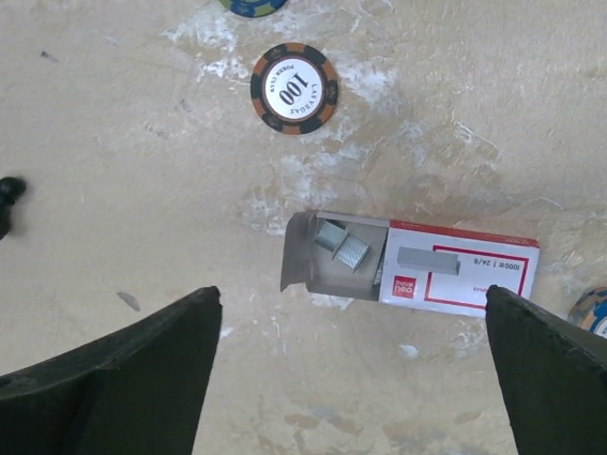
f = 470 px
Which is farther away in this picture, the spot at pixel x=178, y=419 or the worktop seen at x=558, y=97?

the worktop seen at x=558, y=97

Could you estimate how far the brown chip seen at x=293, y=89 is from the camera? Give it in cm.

approx. 21.2 cm

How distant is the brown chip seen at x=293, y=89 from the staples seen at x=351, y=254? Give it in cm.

approx. 8.0 cm

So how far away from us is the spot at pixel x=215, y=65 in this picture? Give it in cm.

approx. 22.0 cm

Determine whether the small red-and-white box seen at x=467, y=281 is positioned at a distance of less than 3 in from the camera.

no

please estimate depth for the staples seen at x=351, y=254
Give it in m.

approx. 0.224 m

